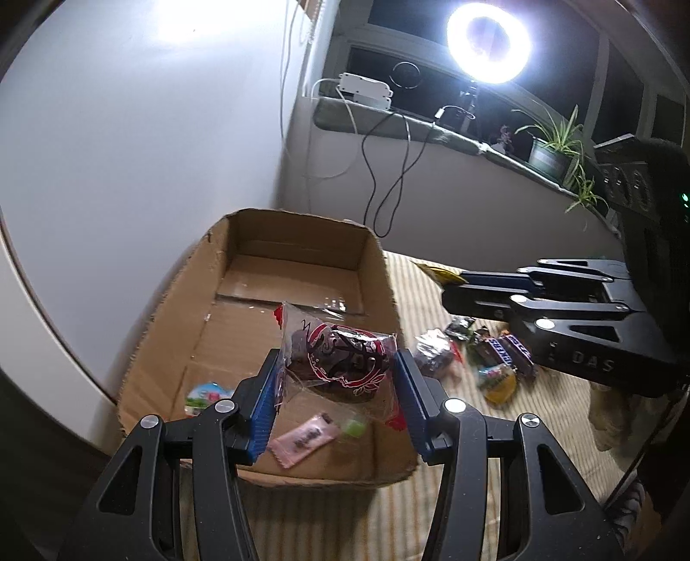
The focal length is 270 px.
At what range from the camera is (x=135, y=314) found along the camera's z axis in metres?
0.157

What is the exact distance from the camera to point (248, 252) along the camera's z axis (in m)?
0.306

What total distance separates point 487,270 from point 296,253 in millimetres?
671

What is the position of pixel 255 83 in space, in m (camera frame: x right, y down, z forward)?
(-0.113, -0.273, 0.265)

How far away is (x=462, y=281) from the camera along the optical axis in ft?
0.469

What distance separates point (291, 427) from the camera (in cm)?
16.7

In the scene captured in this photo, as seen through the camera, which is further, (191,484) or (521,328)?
(191,484)

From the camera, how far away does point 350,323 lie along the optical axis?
0.257 meters

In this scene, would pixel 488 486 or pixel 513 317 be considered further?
pixel 488 486

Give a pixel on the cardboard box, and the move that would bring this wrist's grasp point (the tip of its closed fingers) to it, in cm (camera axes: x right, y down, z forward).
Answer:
[380,276], offset (3.8, -4.5, 11.5)

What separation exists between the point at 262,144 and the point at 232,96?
0.162 meters

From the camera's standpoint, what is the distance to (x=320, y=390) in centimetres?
10.1

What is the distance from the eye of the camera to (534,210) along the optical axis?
1.985 feet

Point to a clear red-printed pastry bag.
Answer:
[339, 360]

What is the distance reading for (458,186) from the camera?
0.592 meters

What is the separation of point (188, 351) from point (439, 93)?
1714mm

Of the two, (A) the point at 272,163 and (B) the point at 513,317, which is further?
(A) the point at 272,163

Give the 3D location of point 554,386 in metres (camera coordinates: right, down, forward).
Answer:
(0.277, 0.128, 0.241)
